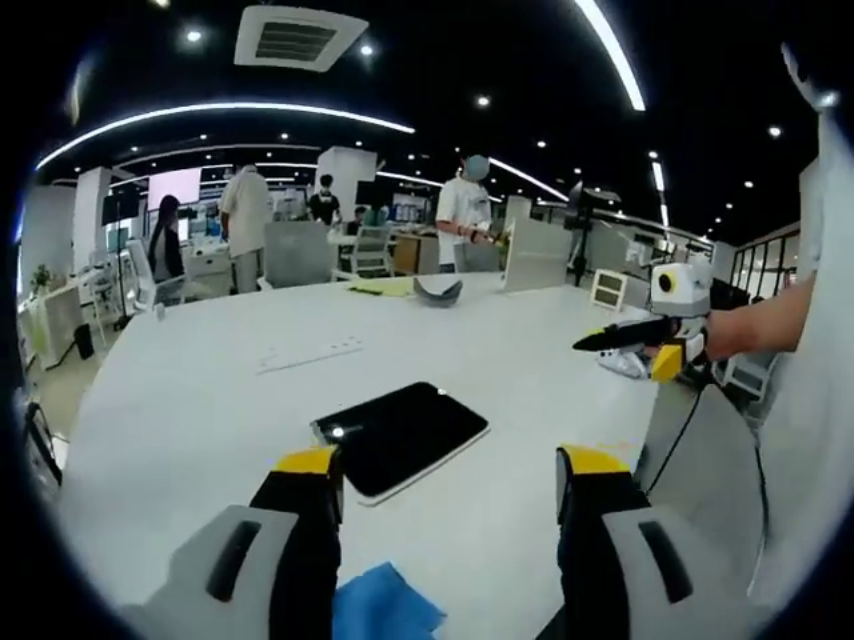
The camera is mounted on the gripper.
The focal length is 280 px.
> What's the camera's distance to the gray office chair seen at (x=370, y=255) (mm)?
around 3240 millimetres
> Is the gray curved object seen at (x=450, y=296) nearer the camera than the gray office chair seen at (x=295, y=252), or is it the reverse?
the gray curved object
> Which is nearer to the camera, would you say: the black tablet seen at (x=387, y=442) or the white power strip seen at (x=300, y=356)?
the black tablet
